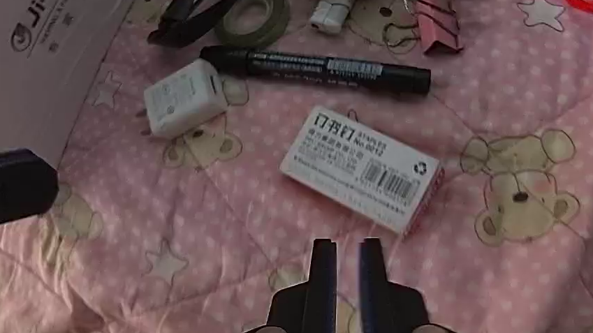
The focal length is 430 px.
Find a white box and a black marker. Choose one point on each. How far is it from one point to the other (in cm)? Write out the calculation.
White box: pixel (377, 176), depth ~ 19.6 cm
Black marker: pixel (245, 63), depth ~ 23.9 cm
Difference across the image ~ 9.3 cm
Depth difference = 23.9 - 19.6 = 4.3 cm
Distance = sqrt(difference across the image**2 + depth difference**2) = sqrt(9.3**2 + 4.3**2) = 10.2 cm
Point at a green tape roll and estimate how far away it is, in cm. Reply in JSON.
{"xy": [241, 28], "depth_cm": 25.6}
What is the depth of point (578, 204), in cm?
17.5
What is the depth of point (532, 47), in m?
0.212
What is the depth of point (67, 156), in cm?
26.2
